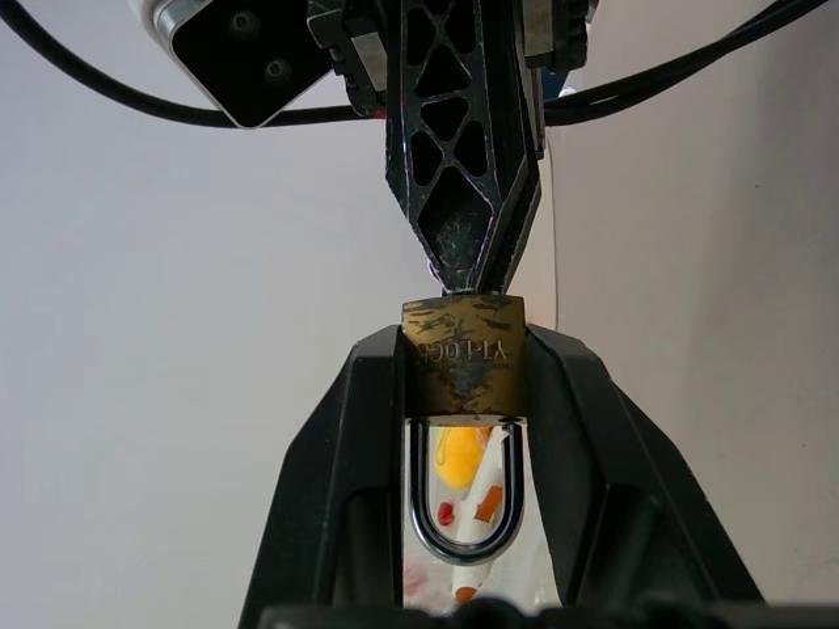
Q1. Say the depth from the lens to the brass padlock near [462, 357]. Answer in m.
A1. 0.090 m.

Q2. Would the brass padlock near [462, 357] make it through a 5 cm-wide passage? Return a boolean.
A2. true

